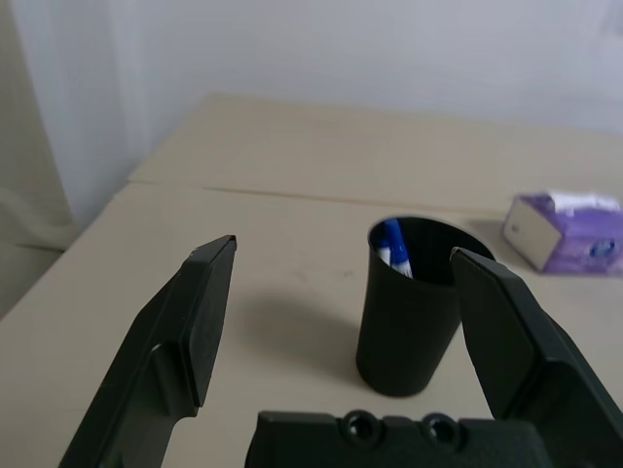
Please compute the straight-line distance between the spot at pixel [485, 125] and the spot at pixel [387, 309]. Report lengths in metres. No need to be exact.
Somewhere around 0.95 metres.
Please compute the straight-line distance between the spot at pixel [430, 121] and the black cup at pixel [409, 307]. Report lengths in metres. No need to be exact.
Somewhere around 0.88 metres.
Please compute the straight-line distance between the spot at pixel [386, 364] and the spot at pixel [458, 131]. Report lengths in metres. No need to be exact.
Somewhere around 0.83 metres.
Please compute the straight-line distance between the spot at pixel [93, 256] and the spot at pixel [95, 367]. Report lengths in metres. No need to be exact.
Somewhere around 0.15 metres.
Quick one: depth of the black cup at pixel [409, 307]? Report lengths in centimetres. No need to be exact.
I'd say 24 centimetres.
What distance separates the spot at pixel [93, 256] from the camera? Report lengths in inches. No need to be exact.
I'd say 16 inches.
